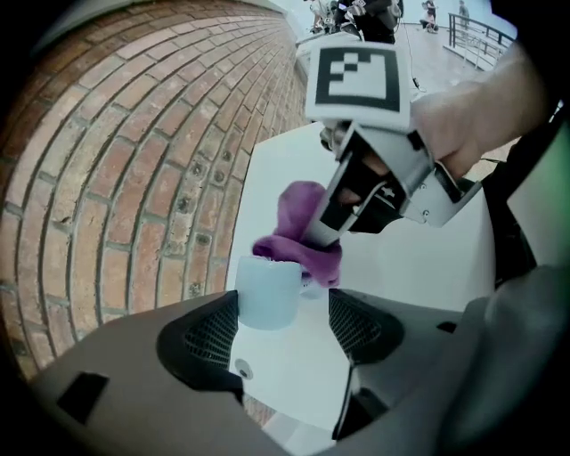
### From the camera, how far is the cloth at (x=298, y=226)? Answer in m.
roughly 0.153 m

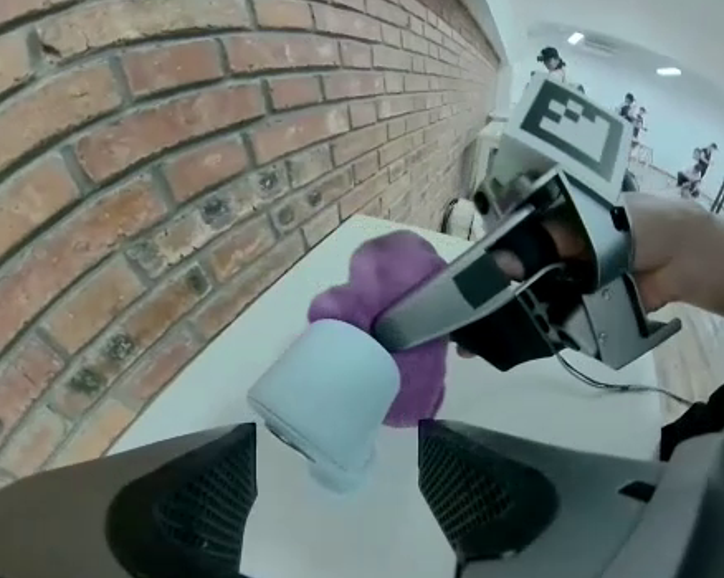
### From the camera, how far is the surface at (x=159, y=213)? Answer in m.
roughly 0.212 m

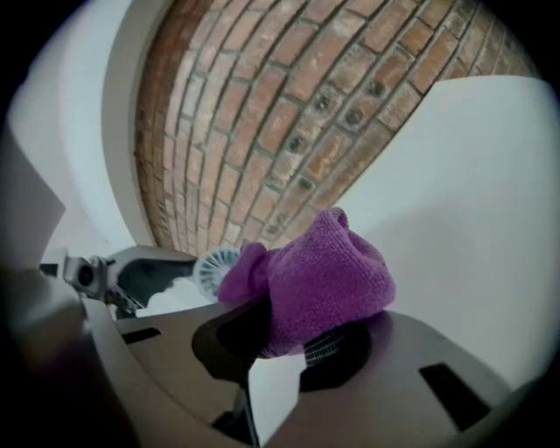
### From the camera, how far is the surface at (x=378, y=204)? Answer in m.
roughly 0.188 m

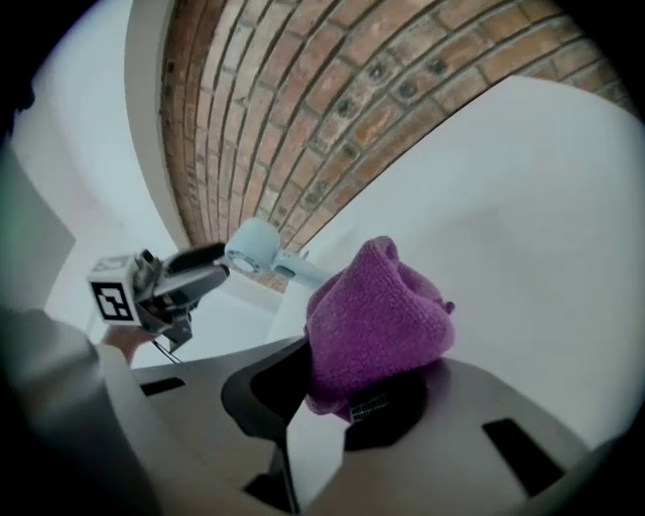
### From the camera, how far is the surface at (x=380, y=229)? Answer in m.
roughly 0.254 m

